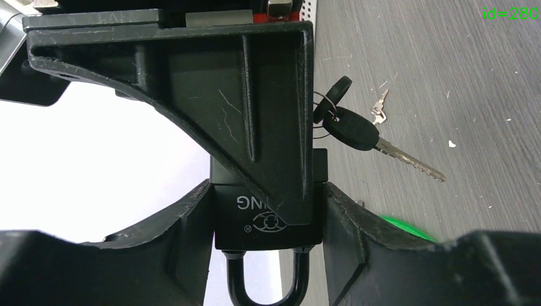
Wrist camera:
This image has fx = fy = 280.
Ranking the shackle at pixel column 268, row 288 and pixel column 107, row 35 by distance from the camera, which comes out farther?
The shackle at pixel column 268, row 288.
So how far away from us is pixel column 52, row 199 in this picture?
0.594 meters.
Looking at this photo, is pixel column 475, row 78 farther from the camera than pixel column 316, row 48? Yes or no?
No.
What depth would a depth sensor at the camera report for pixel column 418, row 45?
0.393 meters.
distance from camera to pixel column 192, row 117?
0.108 meters.
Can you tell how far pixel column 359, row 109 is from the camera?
0.496 meters.
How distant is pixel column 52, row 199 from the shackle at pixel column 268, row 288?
0.543 meters.
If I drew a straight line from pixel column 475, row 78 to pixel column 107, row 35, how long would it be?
0.377 meters.
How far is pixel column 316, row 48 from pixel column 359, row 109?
0.222 meters.
